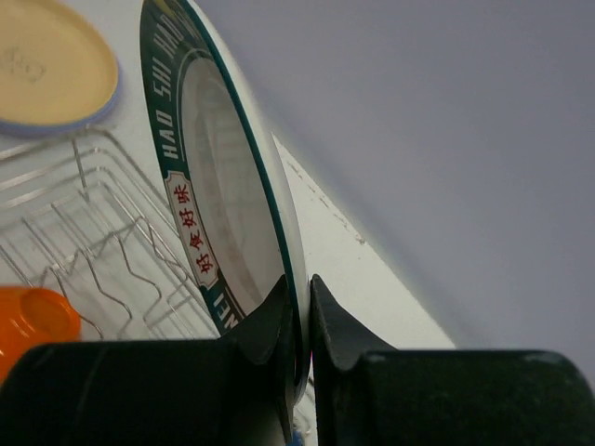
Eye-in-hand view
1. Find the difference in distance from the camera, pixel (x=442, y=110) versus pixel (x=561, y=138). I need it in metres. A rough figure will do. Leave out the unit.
0.06
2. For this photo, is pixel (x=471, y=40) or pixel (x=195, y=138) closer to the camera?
pixel (x=195, y=138)
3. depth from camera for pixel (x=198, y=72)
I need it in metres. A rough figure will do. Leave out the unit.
0.17
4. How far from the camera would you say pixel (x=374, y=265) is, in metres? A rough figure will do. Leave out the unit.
0.58
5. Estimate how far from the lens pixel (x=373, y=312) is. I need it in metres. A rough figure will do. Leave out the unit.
0.55
